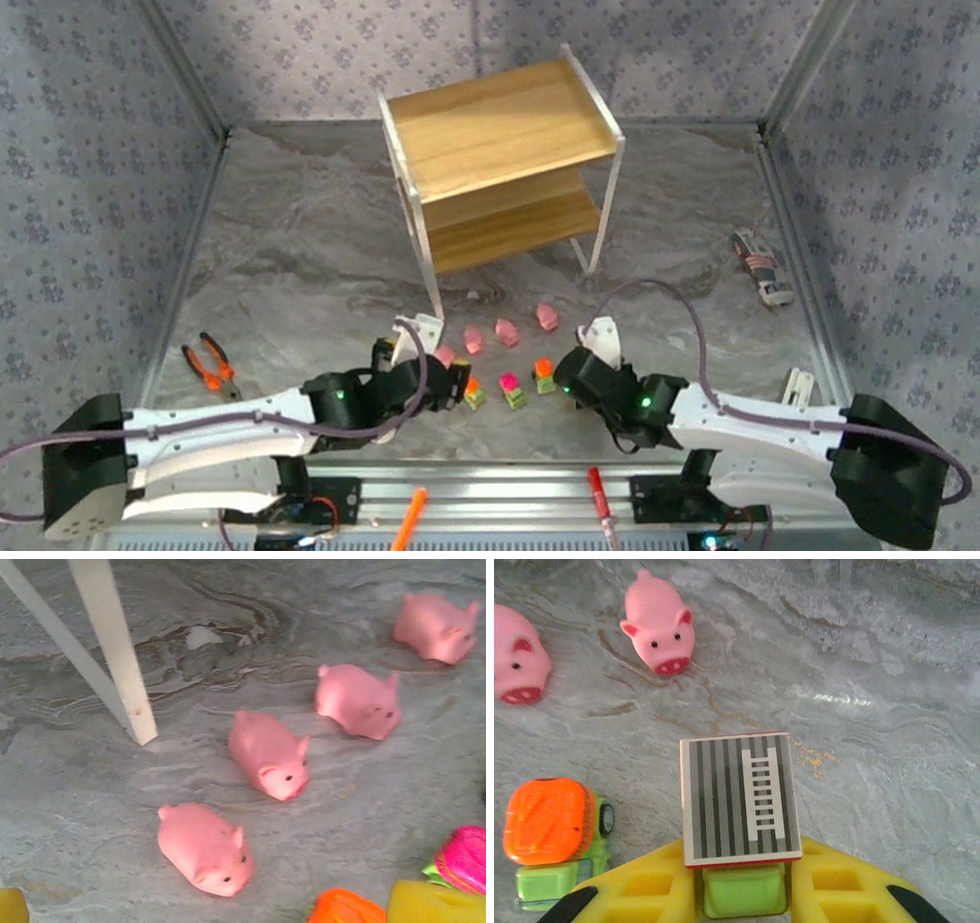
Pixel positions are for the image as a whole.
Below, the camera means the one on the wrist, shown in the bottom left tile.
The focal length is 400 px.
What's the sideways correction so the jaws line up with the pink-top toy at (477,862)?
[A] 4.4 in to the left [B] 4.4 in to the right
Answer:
[B]
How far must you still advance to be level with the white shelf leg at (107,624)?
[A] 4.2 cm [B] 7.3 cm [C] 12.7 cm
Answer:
[B]
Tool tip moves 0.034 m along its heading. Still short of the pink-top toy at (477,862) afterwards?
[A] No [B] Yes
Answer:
[B]
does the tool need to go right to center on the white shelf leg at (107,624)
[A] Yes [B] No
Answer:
[B]
